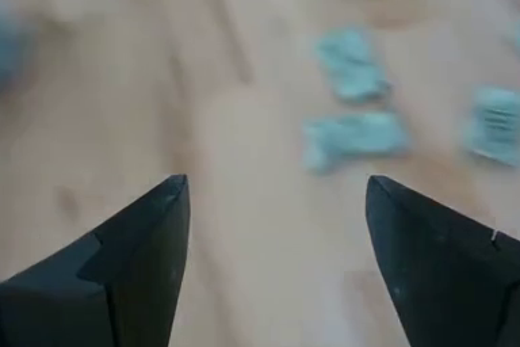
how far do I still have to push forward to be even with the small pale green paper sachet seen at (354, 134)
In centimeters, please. roughly 13.2 cm
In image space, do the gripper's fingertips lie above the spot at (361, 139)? no
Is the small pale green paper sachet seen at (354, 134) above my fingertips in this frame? yes
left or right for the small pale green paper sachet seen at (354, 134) right
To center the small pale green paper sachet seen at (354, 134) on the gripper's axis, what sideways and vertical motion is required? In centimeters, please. right 5.4 cm, down 3.7 cm
